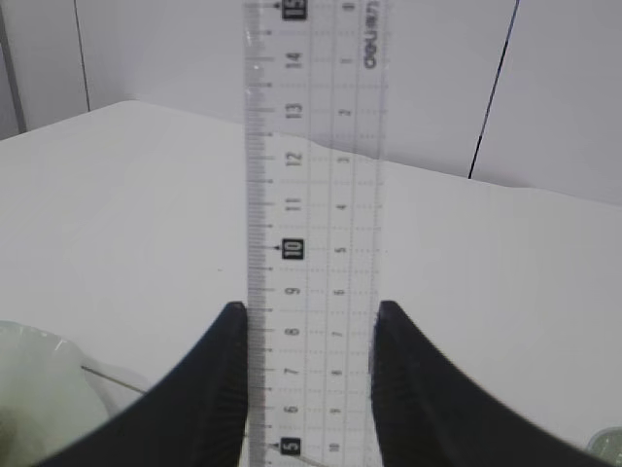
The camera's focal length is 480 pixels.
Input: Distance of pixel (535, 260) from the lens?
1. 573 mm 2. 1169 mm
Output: 1
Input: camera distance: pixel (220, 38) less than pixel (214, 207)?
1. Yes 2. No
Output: 2
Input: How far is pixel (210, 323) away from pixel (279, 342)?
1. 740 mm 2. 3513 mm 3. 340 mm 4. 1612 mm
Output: 3
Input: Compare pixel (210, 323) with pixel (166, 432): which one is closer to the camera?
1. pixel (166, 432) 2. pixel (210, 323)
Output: 1
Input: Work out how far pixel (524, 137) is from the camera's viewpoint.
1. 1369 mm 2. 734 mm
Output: 2
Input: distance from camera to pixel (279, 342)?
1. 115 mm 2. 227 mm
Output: 1
